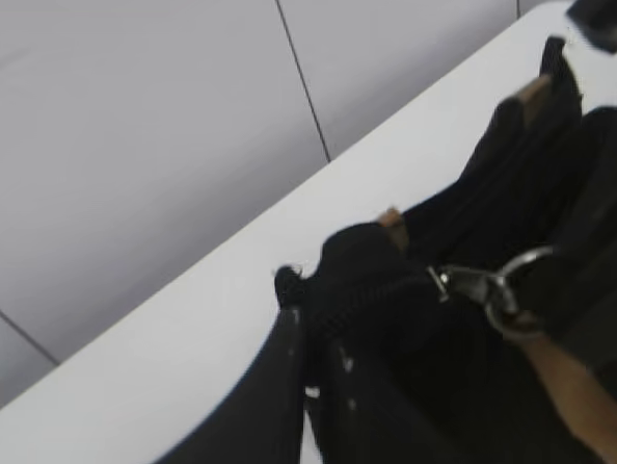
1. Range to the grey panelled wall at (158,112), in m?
0.517 metres
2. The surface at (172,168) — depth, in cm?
55.4 centimetres
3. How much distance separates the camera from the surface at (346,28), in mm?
599 millimetres
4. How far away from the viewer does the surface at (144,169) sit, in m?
0.536 metres
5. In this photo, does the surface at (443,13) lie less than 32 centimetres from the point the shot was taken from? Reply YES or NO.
NO
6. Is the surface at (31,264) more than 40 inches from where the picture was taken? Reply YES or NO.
NO
